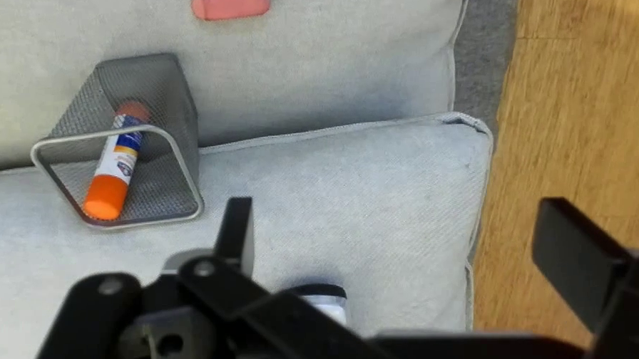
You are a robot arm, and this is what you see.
[request] I want to know how far the point located at (116, 162) is from the camera.
[reply] 15.6 in
[request] How far does the camera sit from the spot at (43, 125)?
[reply] 17.7 in
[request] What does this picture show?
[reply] A glue stick lies in a tipped-over mesh holder on pale grey cushions, with black gripper parts in the foreground and a wooden surface to the right.
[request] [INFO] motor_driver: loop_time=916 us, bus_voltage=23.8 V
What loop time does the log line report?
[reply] 916 us
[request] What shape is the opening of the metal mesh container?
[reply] It is roughly square with rounded corners.
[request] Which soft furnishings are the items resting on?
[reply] Light grey cushions
